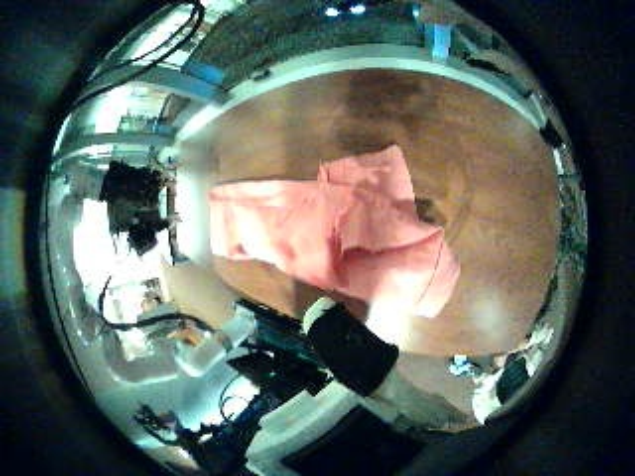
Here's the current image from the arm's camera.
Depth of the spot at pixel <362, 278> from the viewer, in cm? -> The camera is 22.2 centimeters from the spot at pixel <362, 278>.
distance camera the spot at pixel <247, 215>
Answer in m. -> I'd say 0.350 meters.
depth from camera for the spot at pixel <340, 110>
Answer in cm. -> That's 23.9 centimeters.
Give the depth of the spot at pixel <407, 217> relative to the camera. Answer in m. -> Somewhere near 0.199 meters.
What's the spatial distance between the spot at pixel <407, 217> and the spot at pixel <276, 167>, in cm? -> roughly 28.4 centimeters
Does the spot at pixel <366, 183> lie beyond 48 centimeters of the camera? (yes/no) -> No.
